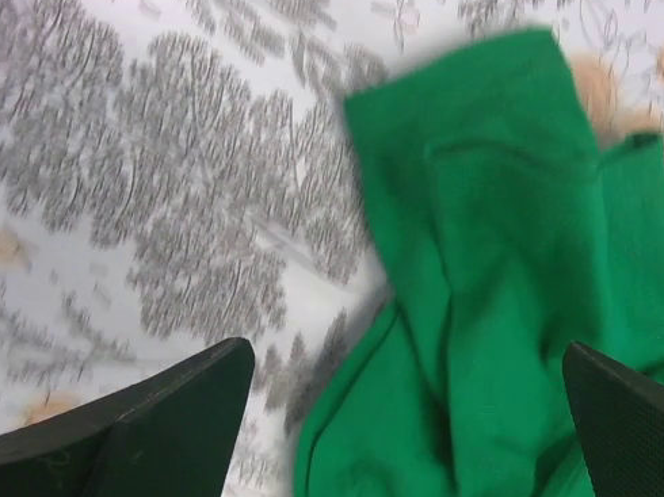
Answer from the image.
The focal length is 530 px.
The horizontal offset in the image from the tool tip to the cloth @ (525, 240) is forty-six millimetres to the right.
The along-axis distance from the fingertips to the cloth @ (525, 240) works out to sixty-five millimetres.
